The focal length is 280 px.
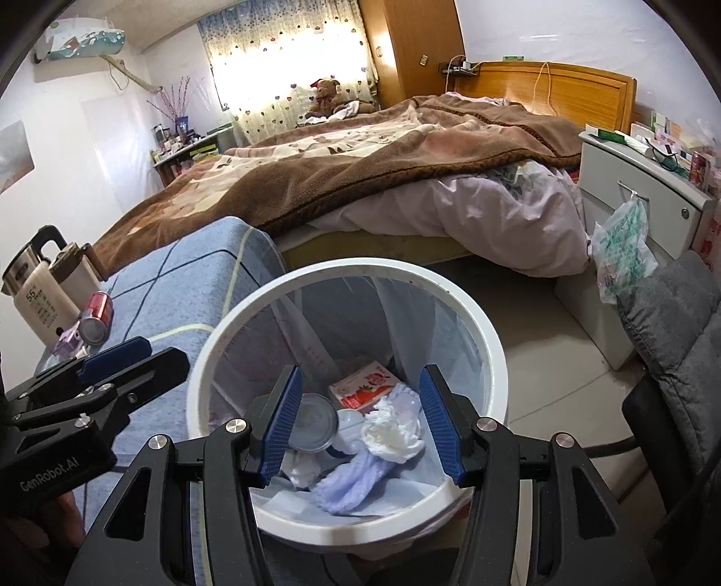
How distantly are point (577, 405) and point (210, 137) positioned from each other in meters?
2.87

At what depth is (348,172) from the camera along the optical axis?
0.56m

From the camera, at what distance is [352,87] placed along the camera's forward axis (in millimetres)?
2003

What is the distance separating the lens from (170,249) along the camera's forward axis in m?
0.43

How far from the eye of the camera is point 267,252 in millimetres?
510

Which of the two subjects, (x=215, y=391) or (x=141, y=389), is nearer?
(x=141, y=389)

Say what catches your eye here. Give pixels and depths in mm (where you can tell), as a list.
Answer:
- bin (491, 360): 169 mm
- kettle (41, 284)
- carton (365, 387): 308 mm

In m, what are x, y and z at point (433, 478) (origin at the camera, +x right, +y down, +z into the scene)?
(0.049, 0.114, 0.150)

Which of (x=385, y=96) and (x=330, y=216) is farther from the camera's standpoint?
(x=385, y=96)

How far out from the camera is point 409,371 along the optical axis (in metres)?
0.30

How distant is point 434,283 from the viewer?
0.23 m

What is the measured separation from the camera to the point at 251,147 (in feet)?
4.67

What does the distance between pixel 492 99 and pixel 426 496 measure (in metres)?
1.66

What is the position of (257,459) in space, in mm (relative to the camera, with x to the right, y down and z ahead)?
(-29, 44, 66)

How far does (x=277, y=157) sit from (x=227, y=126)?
5.592 feet

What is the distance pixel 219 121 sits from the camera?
2.03 m

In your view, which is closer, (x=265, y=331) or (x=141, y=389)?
(x=141, y=389)

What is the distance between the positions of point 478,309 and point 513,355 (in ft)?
2.06
